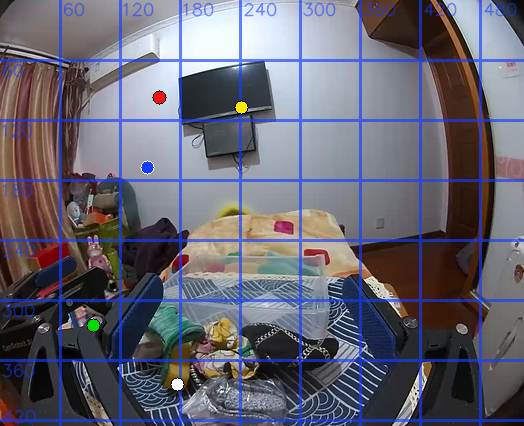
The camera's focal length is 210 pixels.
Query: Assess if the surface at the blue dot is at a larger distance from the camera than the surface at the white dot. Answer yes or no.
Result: Yes.
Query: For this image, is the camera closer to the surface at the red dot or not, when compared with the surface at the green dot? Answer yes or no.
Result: No.
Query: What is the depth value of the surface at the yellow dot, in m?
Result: 1.49 meters.
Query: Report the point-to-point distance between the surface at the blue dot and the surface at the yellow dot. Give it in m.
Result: 0.95 meters.
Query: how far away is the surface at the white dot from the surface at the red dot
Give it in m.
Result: 1.98 meters.
